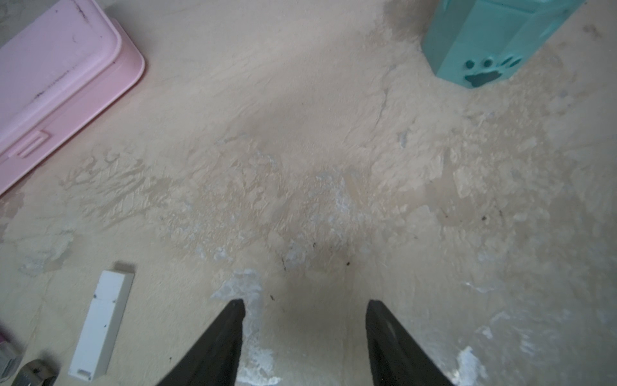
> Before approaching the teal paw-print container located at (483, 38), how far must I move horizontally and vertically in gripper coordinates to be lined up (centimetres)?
9.3 to the right, then 10.4 up
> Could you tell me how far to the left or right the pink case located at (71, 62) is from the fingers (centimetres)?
17.5 to the left
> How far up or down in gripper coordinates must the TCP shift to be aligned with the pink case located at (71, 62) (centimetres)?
9.6 up
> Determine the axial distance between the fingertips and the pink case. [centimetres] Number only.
11.9
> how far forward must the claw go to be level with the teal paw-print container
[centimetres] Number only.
7.4
